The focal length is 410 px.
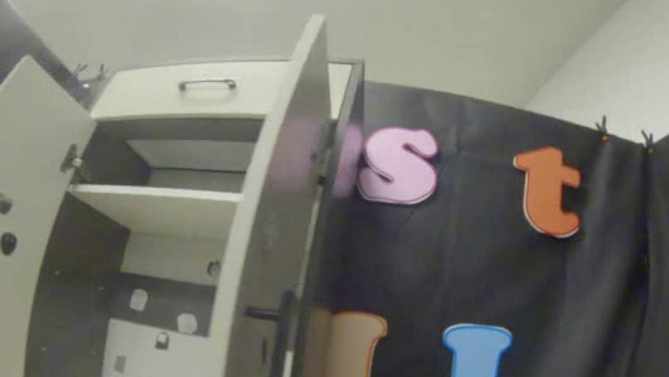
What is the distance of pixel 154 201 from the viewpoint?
658 mm

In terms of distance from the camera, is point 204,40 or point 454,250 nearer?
point 454,250

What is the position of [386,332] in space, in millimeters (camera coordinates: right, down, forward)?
(104, 335, 778)

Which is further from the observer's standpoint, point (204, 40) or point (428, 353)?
point (204, 40)

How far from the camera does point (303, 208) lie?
19.49 inches

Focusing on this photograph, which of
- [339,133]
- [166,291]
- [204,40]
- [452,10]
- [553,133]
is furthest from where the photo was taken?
[204,40]

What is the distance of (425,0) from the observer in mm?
1718

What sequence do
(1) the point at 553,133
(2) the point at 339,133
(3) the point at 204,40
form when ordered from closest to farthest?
(2) the point at 339,133
(1) the point at 553,133
(3) the point at 204,40

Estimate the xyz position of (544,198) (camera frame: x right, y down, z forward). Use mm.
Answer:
(502, 7, 884)

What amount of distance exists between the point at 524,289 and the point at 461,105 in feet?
1.884

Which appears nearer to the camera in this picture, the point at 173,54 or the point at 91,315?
the point at 91,315

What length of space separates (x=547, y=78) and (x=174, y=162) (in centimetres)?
195.5

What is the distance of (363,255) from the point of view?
2.809ft

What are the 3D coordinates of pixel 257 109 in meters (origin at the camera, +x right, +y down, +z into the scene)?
(-0.130, -0.156, 0.666)

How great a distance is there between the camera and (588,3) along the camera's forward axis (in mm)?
1384

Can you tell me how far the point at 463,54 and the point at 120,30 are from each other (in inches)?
76.56

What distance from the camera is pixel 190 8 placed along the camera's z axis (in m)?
1.891

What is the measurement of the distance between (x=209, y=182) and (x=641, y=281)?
1.074 m

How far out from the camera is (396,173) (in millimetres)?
937

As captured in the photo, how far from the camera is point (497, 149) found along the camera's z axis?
37.89 inches

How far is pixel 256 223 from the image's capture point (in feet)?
1.035

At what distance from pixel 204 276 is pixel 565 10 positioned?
6.132ft

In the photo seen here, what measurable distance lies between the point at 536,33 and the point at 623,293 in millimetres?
1529
